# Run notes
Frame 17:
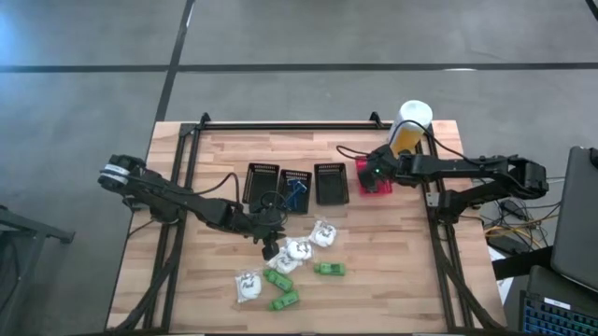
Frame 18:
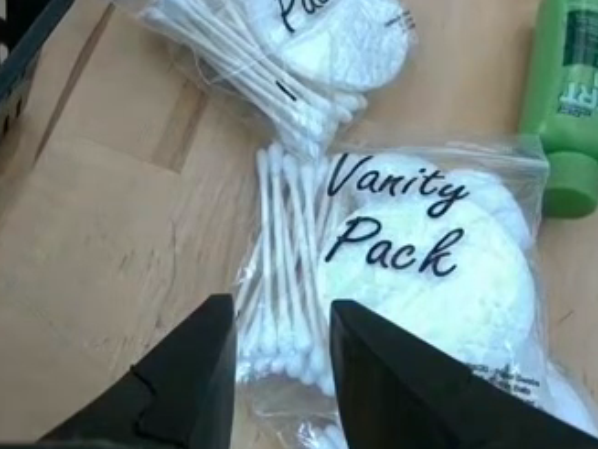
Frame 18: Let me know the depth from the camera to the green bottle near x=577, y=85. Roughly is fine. About 9 in
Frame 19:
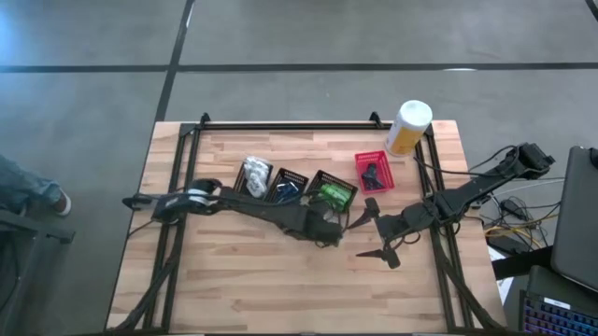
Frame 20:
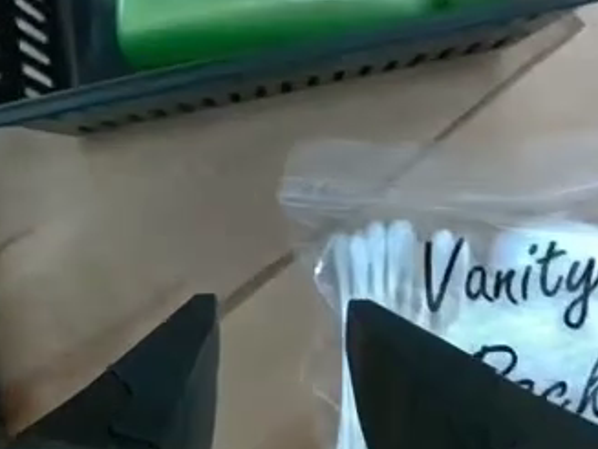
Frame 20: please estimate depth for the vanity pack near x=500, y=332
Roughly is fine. About 5 in
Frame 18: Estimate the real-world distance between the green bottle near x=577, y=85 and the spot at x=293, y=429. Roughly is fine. About 6 in
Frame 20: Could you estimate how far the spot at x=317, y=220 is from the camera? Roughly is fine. About 7 in
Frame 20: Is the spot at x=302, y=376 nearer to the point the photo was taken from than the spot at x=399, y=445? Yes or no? No
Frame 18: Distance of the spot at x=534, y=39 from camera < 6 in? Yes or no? No
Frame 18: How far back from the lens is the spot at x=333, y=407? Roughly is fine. About 7 in
